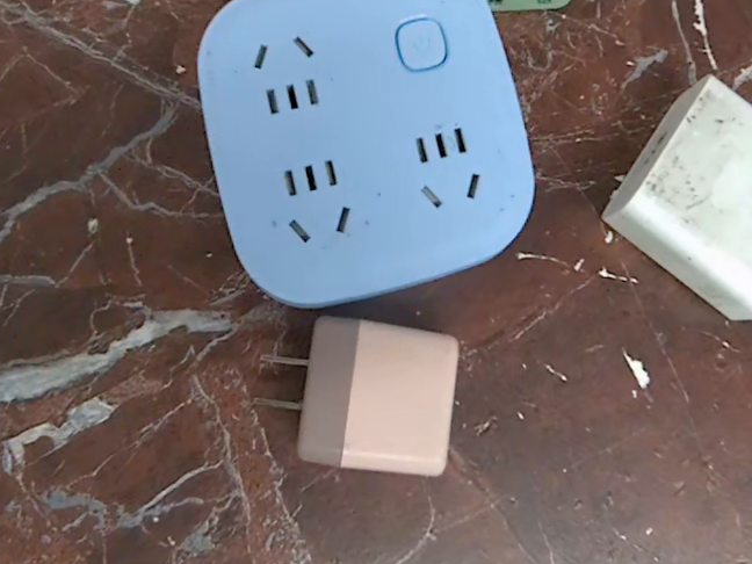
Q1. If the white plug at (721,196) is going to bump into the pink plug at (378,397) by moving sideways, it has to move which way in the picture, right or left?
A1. Left

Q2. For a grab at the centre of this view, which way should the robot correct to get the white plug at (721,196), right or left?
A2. Right

